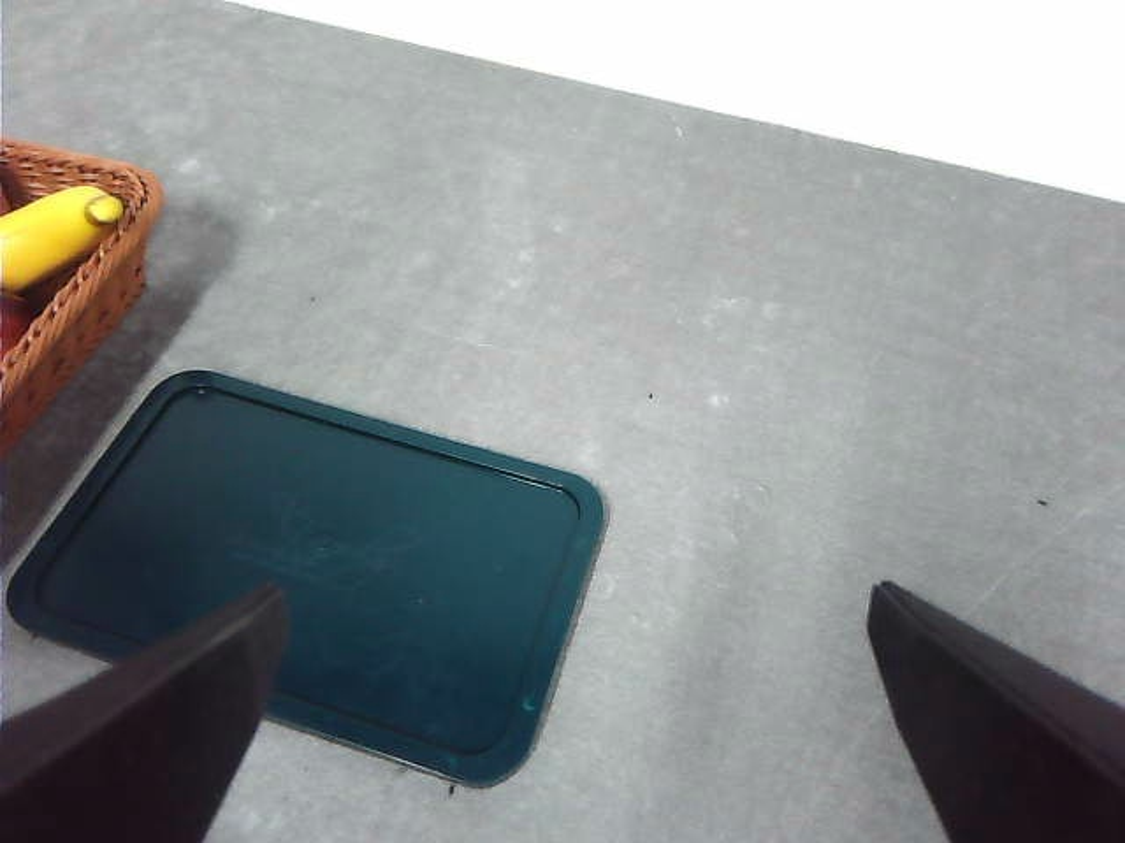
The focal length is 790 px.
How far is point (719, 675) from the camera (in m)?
0.386
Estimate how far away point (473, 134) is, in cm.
61.3
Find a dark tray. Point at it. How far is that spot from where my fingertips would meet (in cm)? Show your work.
Where the fingertips would meet: pixel (583, 609), depth ≈ 12.3 cm
Dark tray: pixel (431, 561), depth ≈ 40.8 cm
Ahead = object depth - fingertip depth = 40.8 - 12.3 = 28.5 cm
Right of the fingertips ≈ -7.6 cm
Down from the fingertips ≈ 4.4 cm
Straight-line distance = sqrt(ahead^2 + right^2 + down^2) = sqrt(28.5^2 + (-7.6)^2 + 4.4^2) = 29.8 cm
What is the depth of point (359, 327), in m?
0.499
